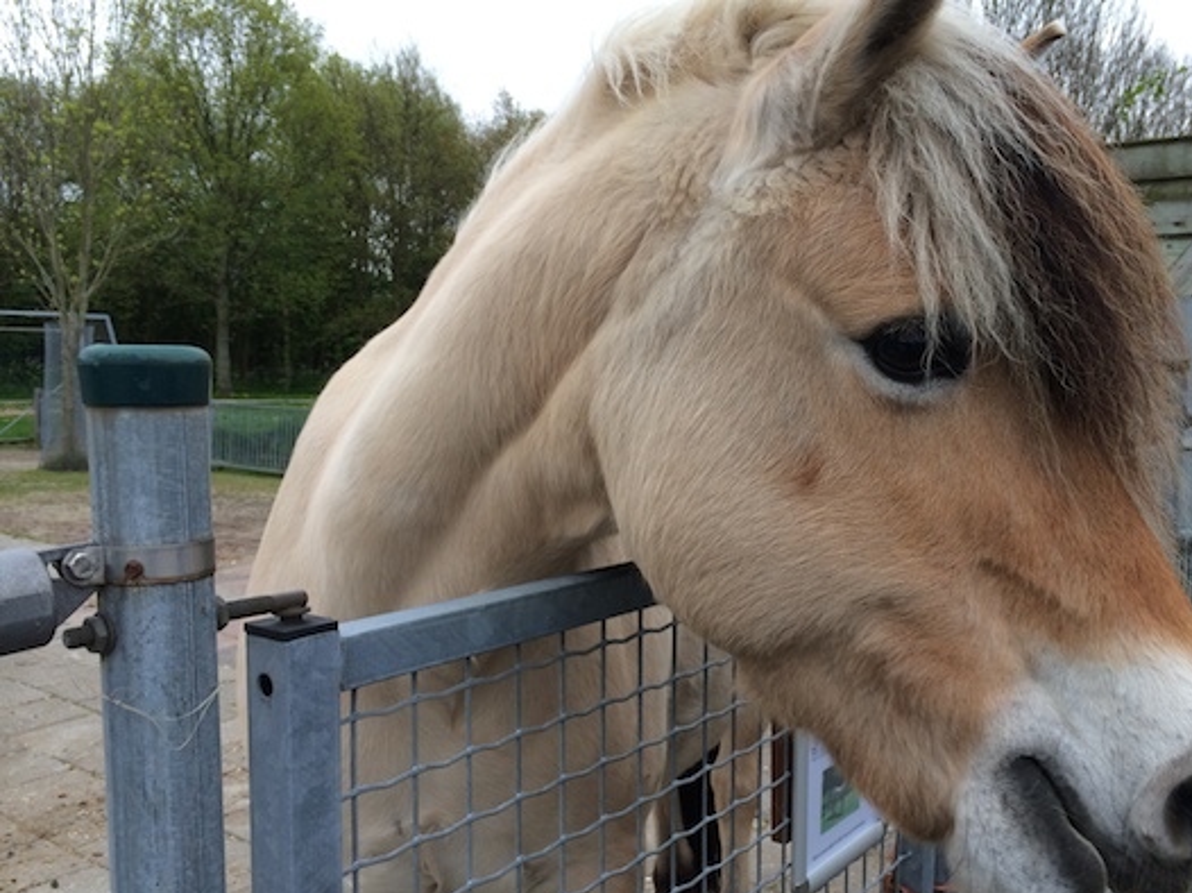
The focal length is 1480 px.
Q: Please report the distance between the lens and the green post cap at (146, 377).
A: About 87.9 cm from the camera.
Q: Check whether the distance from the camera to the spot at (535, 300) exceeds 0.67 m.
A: Yes.
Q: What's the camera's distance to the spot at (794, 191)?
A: Its depth is about 117.2 cm.
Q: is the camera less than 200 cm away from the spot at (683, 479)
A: Yes.
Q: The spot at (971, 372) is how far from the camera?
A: Around 114.0 cm.
